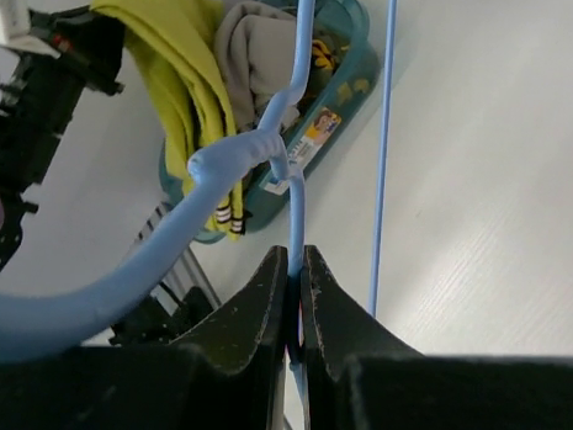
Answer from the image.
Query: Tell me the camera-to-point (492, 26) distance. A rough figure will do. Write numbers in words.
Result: fifty centimetres
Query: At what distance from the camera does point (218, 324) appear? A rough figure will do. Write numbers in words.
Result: nine centimetres
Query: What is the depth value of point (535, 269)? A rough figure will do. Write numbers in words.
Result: forty-one centimetres
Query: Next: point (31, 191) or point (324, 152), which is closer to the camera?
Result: point (324, 152)
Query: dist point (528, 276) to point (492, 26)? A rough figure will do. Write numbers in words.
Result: twenty-seven centimetres
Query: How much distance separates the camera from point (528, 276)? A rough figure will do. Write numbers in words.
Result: forty-one centimetres
